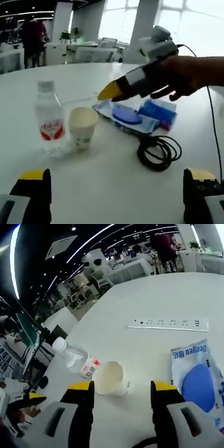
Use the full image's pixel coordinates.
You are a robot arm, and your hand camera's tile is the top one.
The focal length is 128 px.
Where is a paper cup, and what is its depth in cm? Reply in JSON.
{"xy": [81, 126], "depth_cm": 25.1}
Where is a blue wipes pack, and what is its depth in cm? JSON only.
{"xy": [125, 117], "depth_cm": 41.2}
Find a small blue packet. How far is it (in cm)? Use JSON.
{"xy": [158, 113], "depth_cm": 45.7}
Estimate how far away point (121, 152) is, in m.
0.314
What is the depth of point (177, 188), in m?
0.238
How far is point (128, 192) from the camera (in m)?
0.224
